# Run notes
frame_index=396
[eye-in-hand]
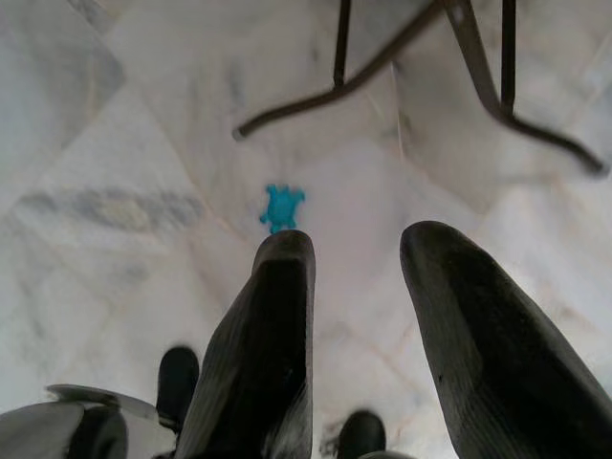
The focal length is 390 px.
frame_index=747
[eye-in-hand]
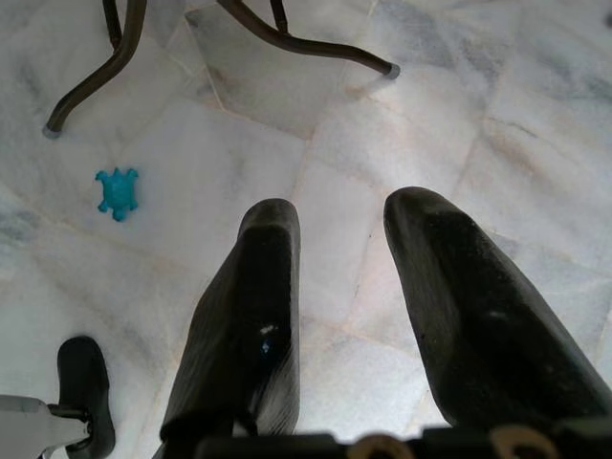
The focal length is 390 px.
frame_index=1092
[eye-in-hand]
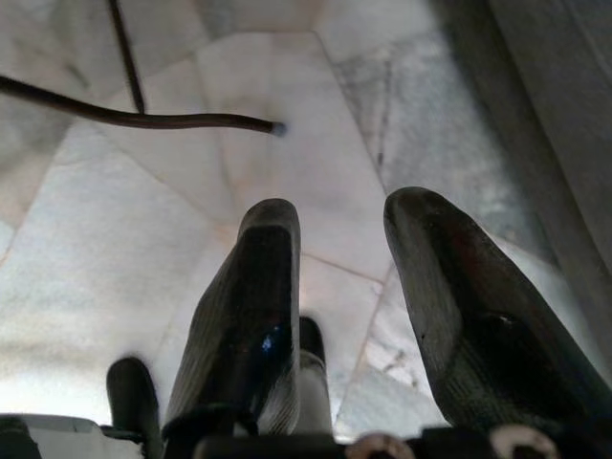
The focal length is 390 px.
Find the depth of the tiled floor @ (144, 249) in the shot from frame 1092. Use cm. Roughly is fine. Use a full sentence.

The estimated depth of the tiled floor @ (144, 249) in the shot from frame 1092 from the camera is 67 cm.

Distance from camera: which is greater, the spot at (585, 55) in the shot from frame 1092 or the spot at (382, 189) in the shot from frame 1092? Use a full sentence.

Out of the spot at (585, 55) in the shot from frame 1092 and the spot at (382, 189) in the shot from frame 1092, the one further from the camera is the spot at (382, 189) in the shot from frame 1092.

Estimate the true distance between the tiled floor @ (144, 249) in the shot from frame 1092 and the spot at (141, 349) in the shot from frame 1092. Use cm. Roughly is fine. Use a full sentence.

Between the tiled floor @ (144, 249) in the shot from frame 1092 and the spot at (141, 349) in the shot from frame 1092, the distance is 17 cm.

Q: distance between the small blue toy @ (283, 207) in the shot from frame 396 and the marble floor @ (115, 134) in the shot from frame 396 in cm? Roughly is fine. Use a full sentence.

The Euclidean distance from the small blue toy @ (283, 207) in the shot from frame 396 to the marble floor @ (115, 134) in the shot from frame 396 measures 39 cm.

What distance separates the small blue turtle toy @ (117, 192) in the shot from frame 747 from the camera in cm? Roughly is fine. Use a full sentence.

The camera is separated from the small blue turtle toy @ (117, 192) in the shot from frame 747 by 65 cm.

